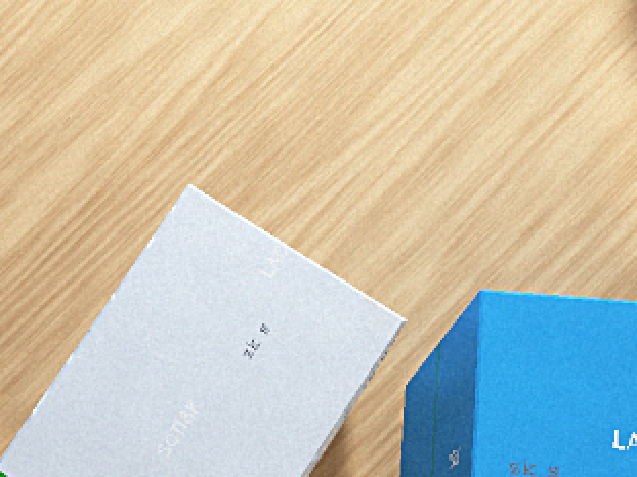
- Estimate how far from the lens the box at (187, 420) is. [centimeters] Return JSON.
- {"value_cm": 35.8}
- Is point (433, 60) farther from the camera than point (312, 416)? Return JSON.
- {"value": true}
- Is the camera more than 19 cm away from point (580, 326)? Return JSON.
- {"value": true}
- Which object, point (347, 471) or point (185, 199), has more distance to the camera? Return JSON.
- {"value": "point (347, 471)"}
